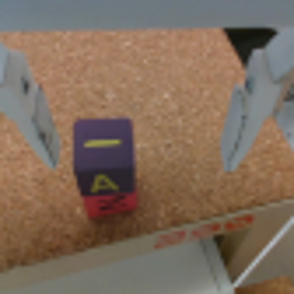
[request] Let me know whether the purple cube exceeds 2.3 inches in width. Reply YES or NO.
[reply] NO
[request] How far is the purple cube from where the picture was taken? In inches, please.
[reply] The camera is 7.9 inches from the purple cube.
